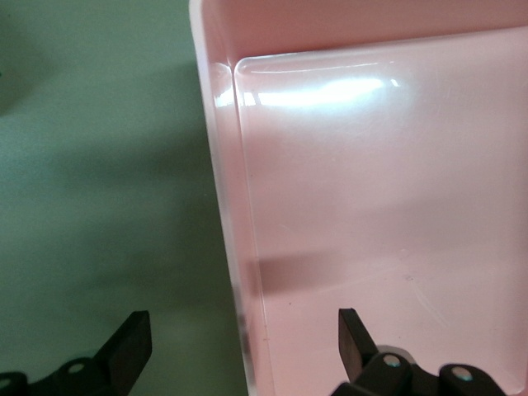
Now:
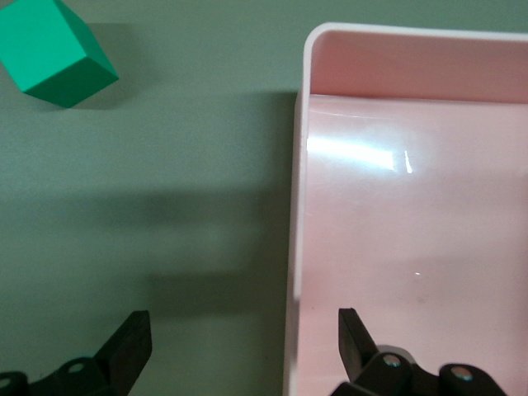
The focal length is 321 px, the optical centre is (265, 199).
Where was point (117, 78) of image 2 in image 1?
[1, 75]
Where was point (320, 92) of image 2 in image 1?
[254, 54]
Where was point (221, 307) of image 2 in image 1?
[188, 316]
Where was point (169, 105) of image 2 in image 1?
[75, 98]
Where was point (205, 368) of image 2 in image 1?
[184, 378]
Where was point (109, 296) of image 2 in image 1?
[62, 324]
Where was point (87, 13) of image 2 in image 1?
out of view
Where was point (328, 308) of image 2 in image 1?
[305, 300]
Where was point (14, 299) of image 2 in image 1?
out of view
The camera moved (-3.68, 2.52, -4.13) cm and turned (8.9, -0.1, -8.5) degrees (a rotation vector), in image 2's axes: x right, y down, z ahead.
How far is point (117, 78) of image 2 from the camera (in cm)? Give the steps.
Match in image 1: (1, 75)
Lens distortion: small
Corrected for the turn = (1, 75) rotated by (-8.9, 0.1, 8.5) degrees = (33, 95)
Disparity in x = 33 - 117 = -84 px
Pixels from centre = 33 - 265 = -232 px
Depth = (focal length × move right - pixels from centre × move ahead) / disparity = (321 × (-3.68) - (-232) × (-4.13)) / (-84) = (-1181.28 - 958.16) / (-84) = -2139.44 / (-84) = 25.5 cm
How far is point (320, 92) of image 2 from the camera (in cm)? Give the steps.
Match in image 1: (254, 54)
Lens distortion: small
Corrected for the turn = (254, 54) rotated by (-8.9, 0.1, 8.5) degrees = (272, 110)
Disparity in x = 272 - 320 = -48 px
Pixels from centre = 272 - 265 = 7 px
Depth = (focal length × move right - pixels from centre × move ahead) / disparity = (321 × (-3.68) - 7 × (-4.13)) / (-48) = (-1181.28 - (-28.91)) / (-48) = -1152.37 / (-48) = 24.0 cm
